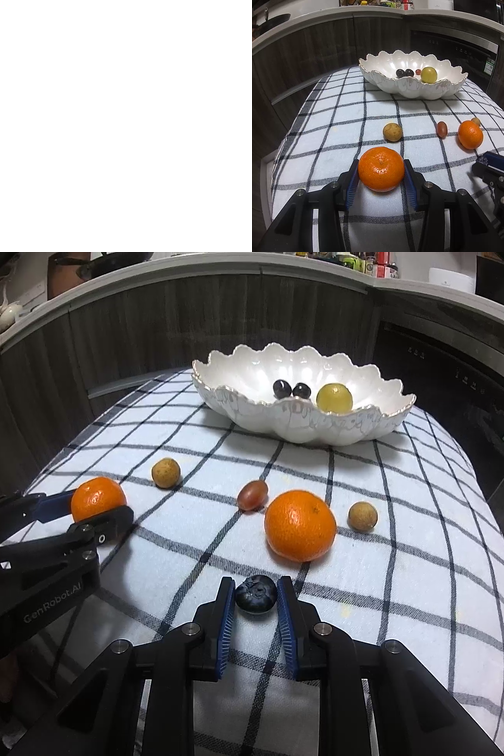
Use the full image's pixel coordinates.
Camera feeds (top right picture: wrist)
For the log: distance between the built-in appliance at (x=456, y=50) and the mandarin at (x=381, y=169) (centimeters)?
71.3 centimeters

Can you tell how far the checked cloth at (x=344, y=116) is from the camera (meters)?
0.215 meters

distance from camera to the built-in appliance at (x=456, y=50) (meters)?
0.447 meters

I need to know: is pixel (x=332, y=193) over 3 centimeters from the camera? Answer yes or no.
Yes

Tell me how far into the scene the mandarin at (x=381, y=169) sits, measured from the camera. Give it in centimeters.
9.4 centimeters

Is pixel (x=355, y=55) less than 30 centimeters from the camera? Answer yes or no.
No

